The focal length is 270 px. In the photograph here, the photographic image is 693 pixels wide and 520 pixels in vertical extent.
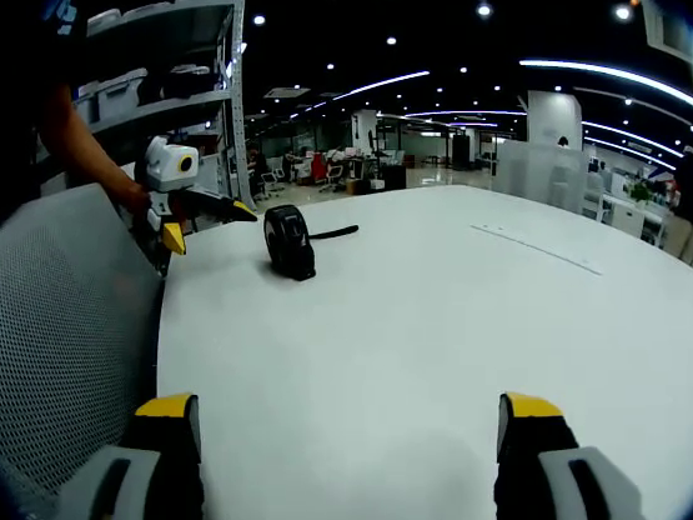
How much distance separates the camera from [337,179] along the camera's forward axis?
17.729ft

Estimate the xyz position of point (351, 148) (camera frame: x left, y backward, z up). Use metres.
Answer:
(-0.099, -5.335, 2.409)

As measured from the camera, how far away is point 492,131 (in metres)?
5.28

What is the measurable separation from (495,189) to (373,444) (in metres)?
1.26

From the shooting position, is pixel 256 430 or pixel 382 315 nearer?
pixel 256 430

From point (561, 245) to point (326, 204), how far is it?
2.042ft

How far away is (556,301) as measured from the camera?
248mm

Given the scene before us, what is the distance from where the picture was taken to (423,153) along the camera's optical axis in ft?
18.77

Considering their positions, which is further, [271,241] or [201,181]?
[201,181]

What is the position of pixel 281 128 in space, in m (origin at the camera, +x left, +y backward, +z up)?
(1.597, -5.793, 3.251)

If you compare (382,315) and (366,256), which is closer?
(382,315)

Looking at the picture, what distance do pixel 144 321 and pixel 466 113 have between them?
278.46 inches

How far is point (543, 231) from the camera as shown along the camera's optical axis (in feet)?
1.61

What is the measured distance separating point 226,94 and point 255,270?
95.1 centimetres

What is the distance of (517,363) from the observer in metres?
0.18

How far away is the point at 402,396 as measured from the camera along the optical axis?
0.545 ft

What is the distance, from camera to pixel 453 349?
205 mm
